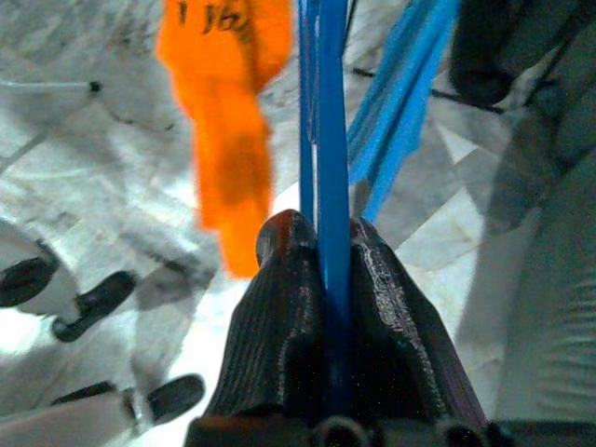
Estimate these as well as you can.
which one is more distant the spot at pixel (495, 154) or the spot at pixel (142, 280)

the spot at pixel (495, 154)

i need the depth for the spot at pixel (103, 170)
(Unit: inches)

about 36.3 inches

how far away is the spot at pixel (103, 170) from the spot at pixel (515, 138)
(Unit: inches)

about 42.8 inches

